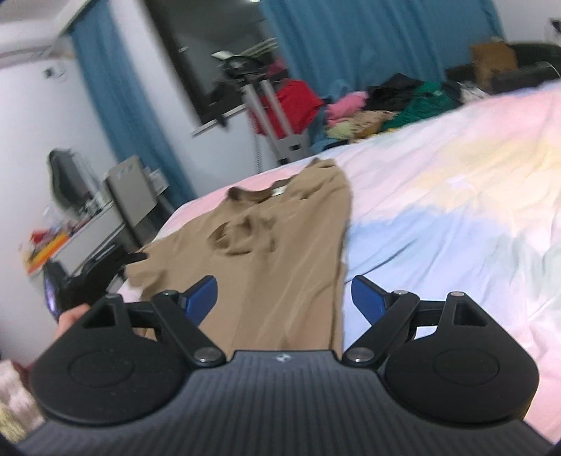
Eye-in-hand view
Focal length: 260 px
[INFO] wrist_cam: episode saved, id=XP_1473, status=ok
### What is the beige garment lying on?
A pink, white and blue bedsheet

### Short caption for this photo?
Robot gripper over clothing on a bed

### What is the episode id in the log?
XP_1473

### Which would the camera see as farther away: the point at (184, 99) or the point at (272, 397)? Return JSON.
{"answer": "point at (184, 99)"}

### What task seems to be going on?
Handling or folding laundry

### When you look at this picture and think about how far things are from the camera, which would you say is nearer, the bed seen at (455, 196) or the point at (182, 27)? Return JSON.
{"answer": "bed seen at (455, 196)"}

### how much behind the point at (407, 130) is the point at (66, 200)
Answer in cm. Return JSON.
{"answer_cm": 69.8}

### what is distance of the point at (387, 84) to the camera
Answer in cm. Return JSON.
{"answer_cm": 126.1}

